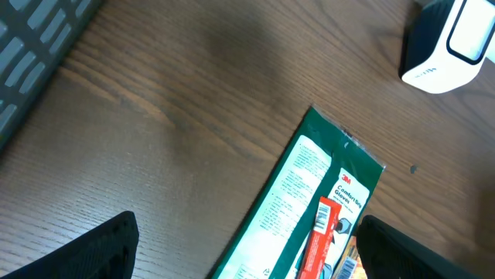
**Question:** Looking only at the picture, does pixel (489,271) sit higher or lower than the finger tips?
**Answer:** Pixel (489,271) is lower in the picture.

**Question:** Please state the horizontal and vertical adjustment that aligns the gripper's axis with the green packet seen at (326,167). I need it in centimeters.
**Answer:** Aligning the claw with the green packet seen at (326,167) in the gripper's own frame takes 9.5 cm to the right and 9.5 cm down.

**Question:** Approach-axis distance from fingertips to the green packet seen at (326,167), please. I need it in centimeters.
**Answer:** Only counting the approach direction, the green packet seen at (326,167) is forward of the fingertip plane by 19.3 cm.

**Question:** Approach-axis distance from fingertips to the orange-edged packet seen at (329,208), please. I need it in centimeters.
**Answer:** Only counting the approach direction, the orange-edged packet seen at (329,208) is forward of the fingertip plane by 16.5 cm.

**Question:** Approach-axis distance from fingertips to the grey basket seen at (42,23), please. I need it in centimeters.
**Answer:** Only counting the approach direction, the grey basket seen at (42,23) is forward of the fingertip plane by 10.4 cm.

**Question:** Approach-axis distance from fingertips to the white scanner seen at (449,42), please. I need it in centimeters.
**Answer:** Only counting the approach direction, the white scanner seen at (449,42) is forward of the fingertip plane by 28.6 cm.

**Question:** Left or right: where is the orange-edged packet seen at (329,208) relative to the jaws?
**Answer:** To grasp the orange-edged packet seen at (329,208), the jaws have to slide right.

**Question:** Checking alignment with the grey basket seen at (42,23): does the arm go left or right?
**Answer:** With respect to the fingers, the grey basket seen at (42,23) is located on the left.

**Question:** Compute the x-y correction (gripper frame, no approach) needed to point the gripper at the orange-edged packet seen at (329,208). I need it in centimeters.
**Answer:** The in-plane displacement from the gripper axis to the orange-edged packet seen at (329,208) amounts to 9.7 cm to the right and 13.4 cm down.

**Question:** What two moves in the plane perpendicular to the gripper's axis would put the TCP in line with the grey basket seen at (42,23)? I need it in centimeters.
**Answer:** To center the grey basket seen at (42,23) on the tool axis, the gripper moves 13.1 cm to the left and 6.9 cm up.

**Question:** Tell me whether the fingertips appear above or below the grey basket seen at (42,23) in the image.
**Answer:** In the image, the fingertips are below the grey basket seen at (42,23).

